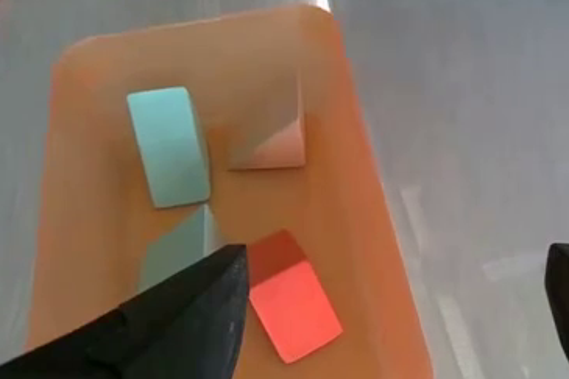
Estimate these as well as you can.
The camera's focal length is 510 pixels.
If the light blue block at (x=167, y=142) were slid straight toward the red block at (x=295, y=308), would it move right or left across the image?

right

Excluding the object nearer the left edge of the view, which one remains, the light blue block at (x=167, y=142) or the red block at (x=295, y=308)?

the red block

